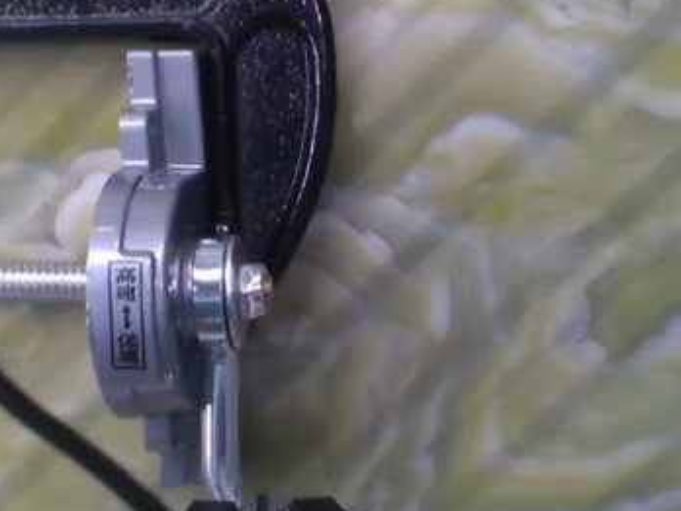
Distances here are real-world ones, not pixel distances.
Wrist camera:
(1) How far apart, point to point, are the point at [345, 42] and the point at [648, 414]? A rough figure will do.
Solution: 17 cm
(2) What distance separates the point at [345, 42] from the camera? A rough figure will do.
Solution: 31 cm
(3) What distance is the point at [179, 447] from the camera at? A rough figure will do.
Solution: 28 cm
